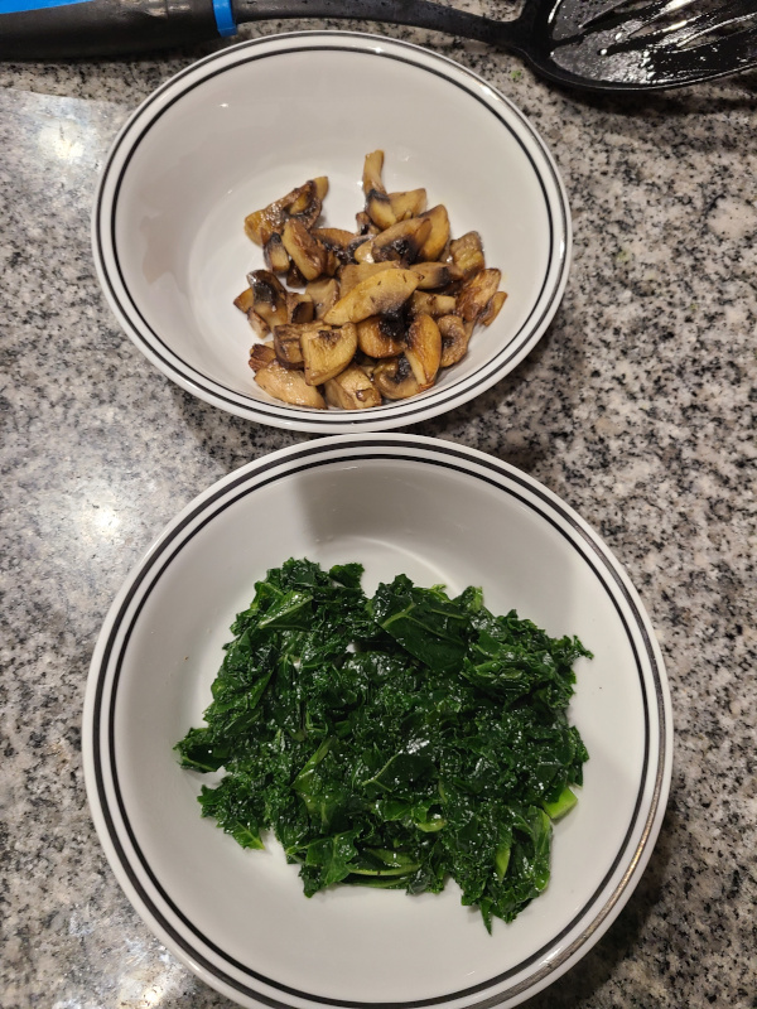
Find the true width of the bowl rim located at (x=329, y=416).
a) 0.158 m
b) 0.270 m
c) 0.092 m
a
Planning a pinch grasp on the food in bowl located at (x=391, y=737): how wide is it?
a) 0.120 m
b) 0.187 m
a
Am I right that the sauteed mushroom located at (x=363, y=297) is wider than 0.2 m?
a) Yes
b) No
b
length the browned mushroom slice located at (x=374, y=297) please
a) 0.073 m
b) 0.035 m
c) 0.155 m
b
